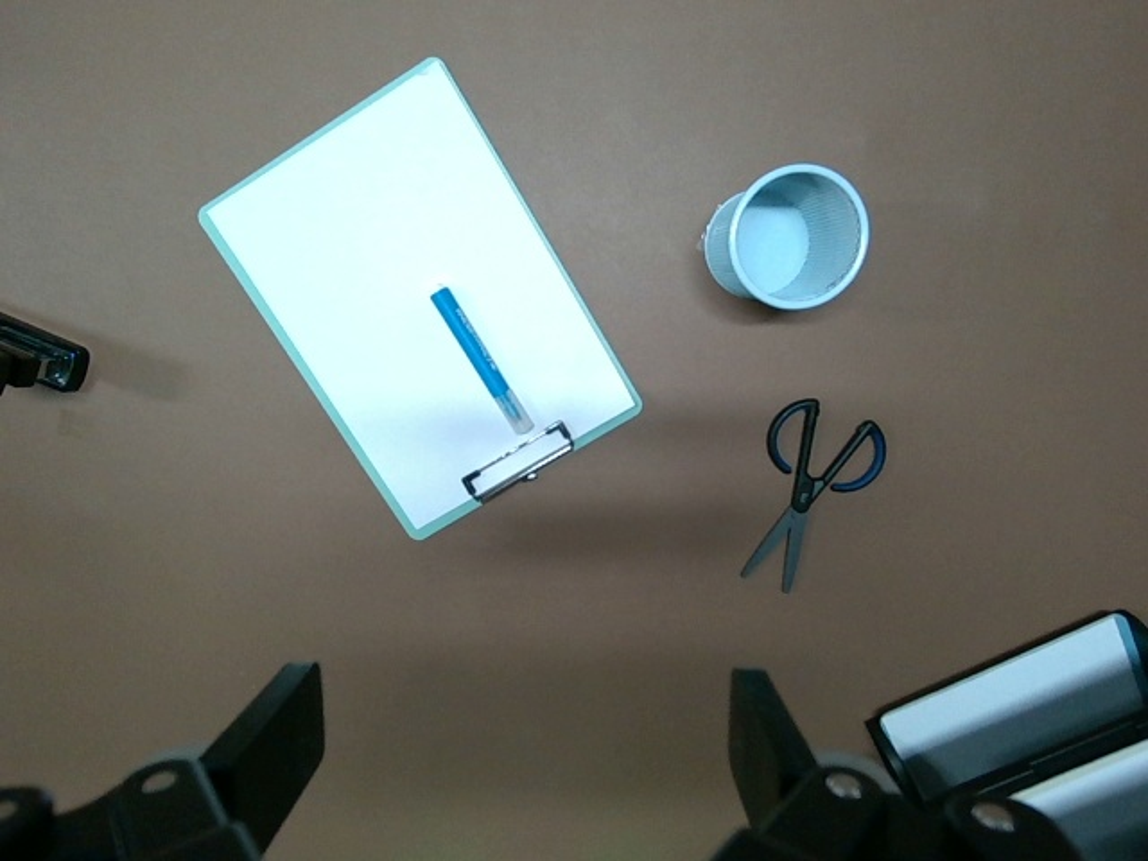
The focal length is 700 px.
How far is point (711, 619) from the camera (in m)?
0.59
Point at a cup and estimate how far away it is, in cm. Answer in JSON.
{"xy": [791, 237], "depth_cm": 52.8}
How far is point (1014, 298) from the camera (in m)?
0.54
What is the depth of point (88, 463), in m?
0.57
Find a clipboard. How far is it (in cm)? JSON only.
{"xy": [323, 216], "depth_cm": 53.0}
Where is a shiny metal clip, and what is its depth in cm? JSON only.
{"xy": [517, 469], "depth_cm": 56.3}
